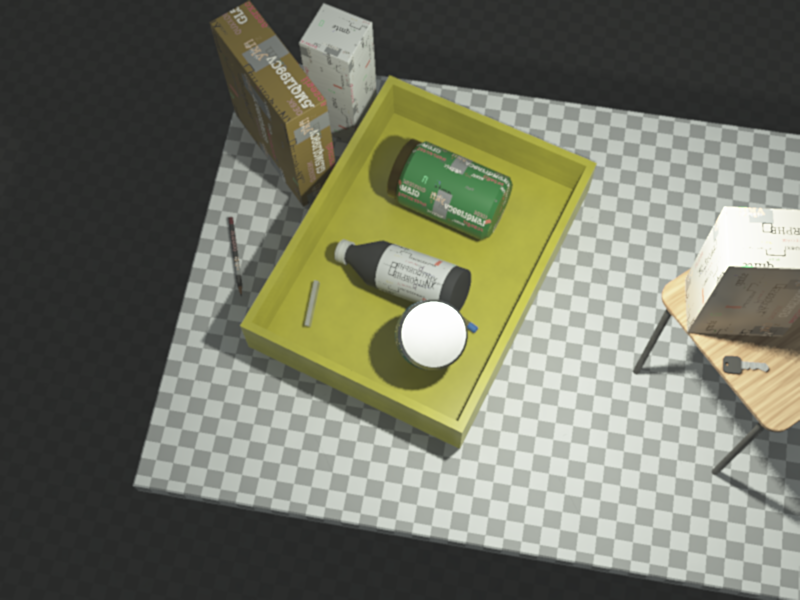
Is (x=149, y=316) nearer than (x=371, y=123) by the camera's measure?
No

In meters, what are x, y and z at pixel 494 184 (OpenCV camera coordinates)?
(0.119, -0.146, 1.424)

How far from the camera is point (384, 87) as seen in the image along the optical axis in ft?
4.92

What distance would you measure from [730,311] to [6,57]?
72.31 inches

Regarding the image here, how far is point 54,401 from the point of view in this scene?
2.13 metres

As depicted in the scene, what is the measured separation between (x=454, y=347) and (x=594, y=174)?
35.1cm

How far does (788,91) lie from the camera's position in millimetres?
2364

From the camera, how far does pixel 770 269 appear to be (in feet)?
3.37

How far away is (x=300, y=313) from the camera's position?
145.7 cm

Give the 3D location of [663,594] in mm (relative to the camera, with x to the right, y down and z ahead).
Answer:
(462, 517, 1980)

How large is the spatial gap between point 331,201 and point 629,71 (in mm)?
1141

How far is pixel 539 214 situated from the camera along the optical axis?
1.50m

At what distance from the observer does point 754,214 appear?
104.5 cm

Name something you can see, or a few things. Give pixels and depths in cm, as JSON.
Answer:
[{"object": "box", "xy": [275, 101], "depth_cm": 133.1}]

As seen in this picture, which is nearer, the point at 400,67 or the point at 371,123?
the point at 371,123

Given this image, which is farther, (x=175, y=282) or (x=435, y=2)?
(x=435, y=2)

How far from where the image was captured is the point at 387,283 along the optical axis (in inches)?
55.67

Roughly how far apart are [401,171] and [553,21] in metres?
1.14
